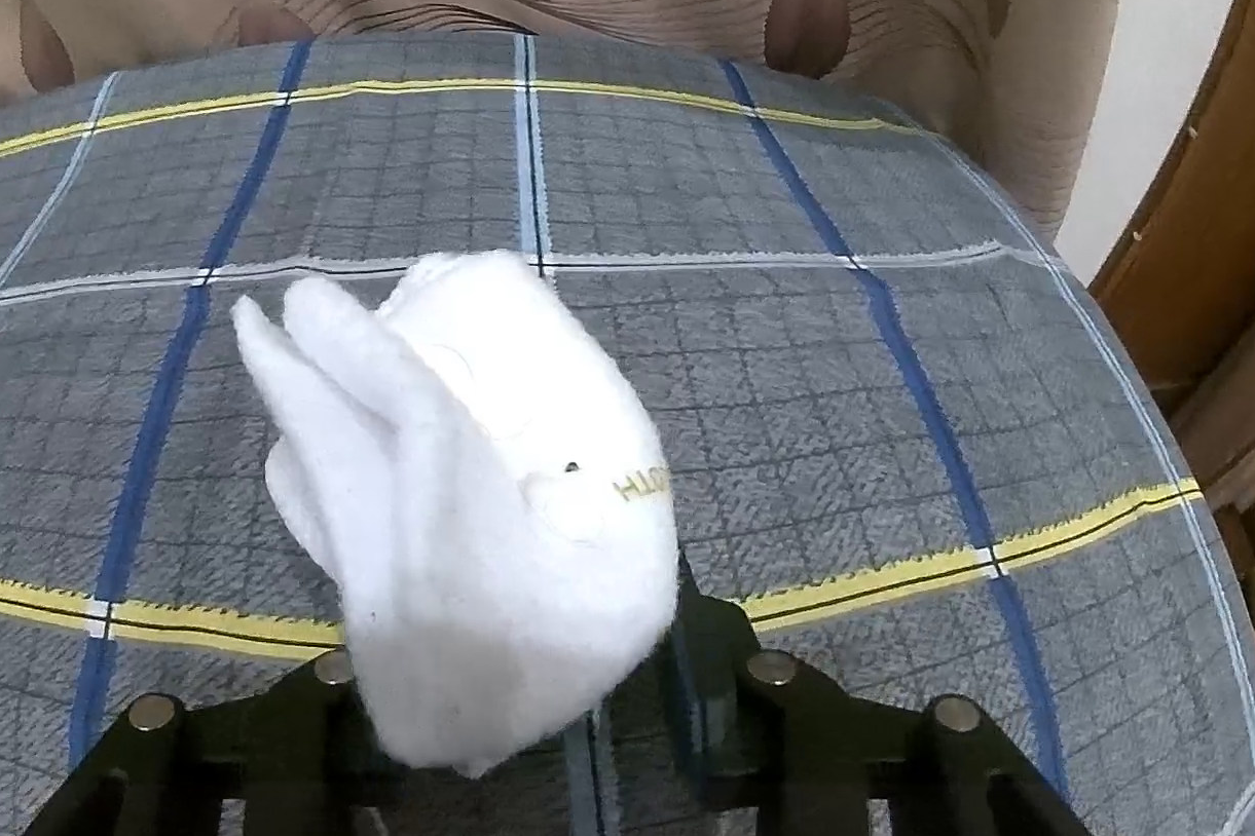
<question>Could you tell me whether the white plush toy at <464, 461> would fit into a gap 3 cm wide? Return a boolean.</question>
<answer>False</answer>
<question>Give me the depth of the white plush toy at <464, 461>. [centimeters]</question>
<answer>7.5</answer>
